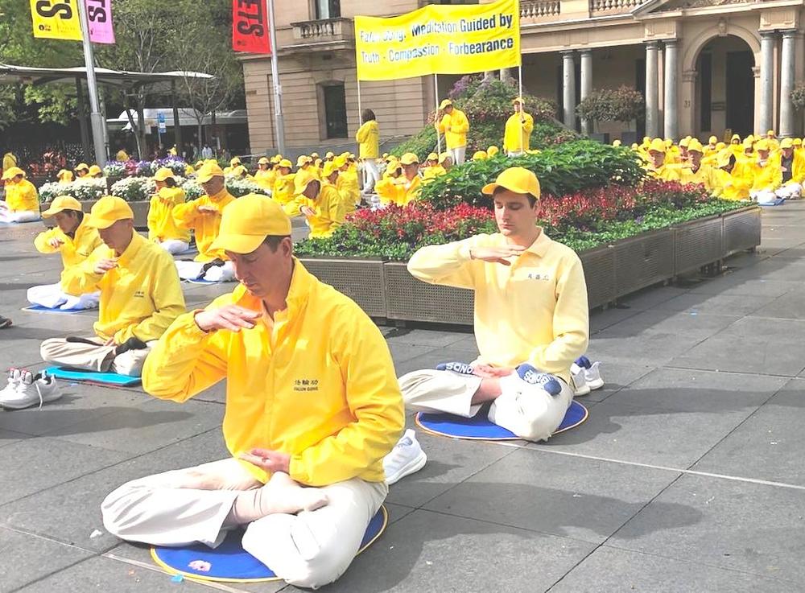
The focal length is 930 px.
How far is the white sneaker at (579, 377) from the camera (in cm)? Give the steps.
Edge pixels: (574, 363), (580, 396)
Physical span across the line of sight ≈ 24.3 cm
Span in pixels = √((580 − 574)² + (396 − 363)²) = 34 px
Distance from the camera = focal length × physical span ÷ span in pixels = 930 × 24.3 ÷ 34 = 664.7 cm
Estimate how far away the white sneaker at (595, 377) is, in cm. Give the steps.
Edge pixels: (592, 363), (598, 389)
Physical span across the line of sight ≈ 19.6 cm
Span in pixels = √((598 − 592)² + (389 − 363)²) = 27 px
Distance from the camera = focal length × physical span ÷ span in pixels = 930 × 19.6 ÷ 27 = 675.1 cm
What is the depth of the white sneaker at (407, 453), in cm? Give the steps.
Edge pixels: (385, 479), (427, 457)
Physical span across the line of sight ≈ 26.9 cm
Span in pixels = √((427 − 385)² + (479 − 457)²) = 47 px
Distance from the camera = focal length × physical span ÷ span in pixels = 930 × 26.9 ÷ 47 = 532.3 cm
